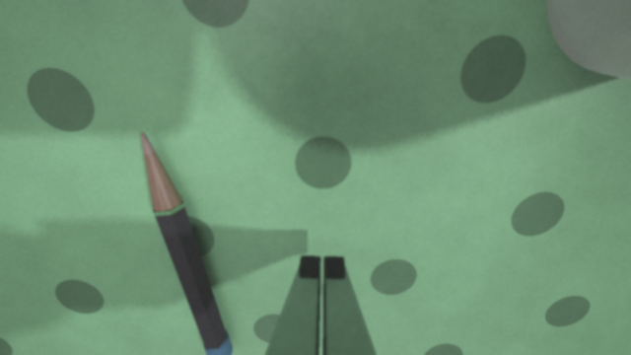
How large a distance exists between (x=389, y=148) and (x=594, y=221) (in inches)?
3.18

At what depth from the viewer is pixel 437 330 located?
0.125 meters

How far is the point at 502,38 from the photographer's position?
7.8cm

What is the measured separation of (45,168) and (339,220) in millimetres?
96

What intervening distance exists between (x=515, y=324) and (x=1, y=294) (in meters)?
0.209

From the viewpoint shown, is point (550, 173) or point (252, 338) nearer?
point (550, 173)

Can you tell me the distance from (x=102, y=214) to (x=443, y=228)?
119 millimetres

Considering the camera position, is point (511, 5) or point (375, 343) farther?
point (375, 343)

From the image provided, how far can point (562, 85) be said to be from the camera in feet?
0.273

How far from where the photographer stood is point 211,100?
0.273 ft

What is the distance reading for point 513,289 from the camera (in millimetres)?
115

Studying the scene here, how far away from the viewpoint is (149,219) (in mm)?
99

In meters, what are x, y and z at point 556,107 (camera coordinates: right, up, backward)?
(0.072, 0.021, -0.086)

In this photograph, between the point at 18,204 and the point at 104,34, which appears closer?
the point at 104,34

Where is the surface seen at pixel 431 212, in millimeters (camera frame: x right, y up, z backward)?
(40, -12, -100)

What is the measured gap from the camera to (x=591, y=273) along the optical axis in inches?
4.44

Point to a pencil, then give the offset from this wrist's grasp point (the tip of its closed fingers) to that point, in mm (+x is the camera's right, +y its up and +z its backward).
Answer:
[184, 253], offset (-45, 3, -5)

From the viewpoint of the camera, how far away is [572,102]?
3.36 inches
